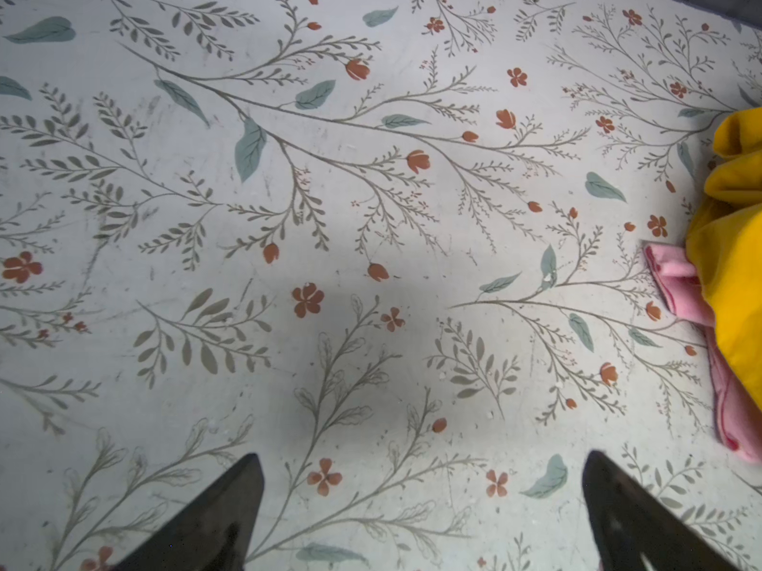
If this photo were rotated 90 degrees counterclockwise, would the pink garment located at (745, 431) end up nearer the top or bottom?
top
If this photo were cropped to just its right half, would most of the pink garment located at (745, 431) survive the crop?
yes
